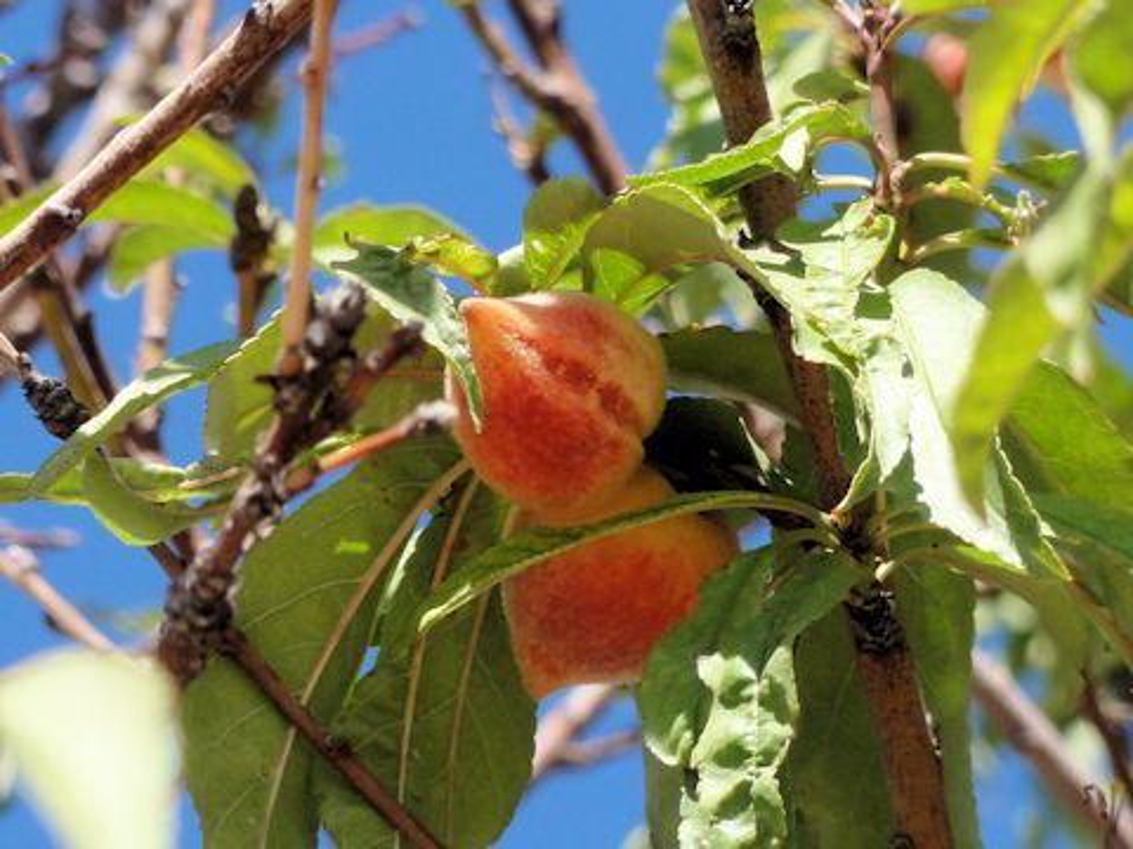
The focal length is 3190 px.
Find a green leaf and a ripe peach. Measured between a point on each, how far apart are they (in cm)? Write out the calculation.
Green leaf: at (577, 536), depth ≈ 80.4 cm
Ripe peach: at (610, 593), depth ≈ 82.4 cm
Gap across the image ≈ 1.8 cm
Depth gap = 82.4 - 80.4 = 2.0 cm
Straight-line distance = √(gap across the image² + depth gap²) = √(1.8² + 2.0²) = 2.7 cm
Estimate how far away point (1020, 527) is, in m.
0.726
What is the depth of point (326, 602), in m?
0.857
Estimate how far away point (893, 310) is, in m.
0.769
